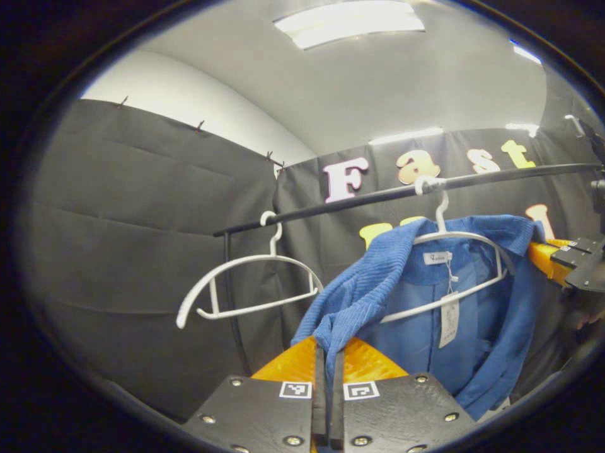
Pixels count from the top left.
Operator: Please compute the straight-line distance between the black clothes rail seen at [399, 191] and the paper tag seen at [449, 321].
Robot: 0.221m
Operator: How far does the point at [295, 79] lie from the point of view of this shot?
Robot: 1.664m
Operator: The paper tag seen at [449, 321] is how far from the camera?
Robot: 0.175m
